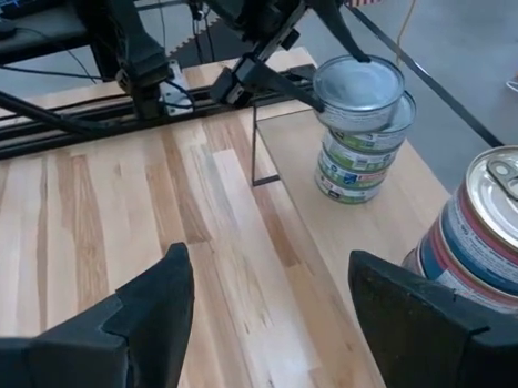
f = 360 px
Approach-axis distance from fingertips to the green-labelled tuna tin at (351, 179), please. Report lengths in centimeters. 30.1 cm
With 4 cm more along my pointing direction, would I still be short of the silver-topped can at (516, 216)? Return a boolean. true
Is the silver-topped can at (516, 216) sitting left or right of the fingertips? right
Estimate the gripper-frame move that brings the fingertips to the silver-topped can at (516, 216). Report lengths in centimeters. right: 14.5 cm, down: 2.3 cm, forward: 9.1 cm
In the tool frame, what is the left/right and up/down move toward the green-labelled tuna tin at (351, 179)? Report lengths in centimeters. right: 11.4 cm, down: 6.4 cm
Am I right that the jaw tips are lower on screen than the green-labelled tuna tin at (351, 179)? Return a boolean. true
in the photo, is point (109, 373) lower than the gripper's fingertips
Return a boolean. true
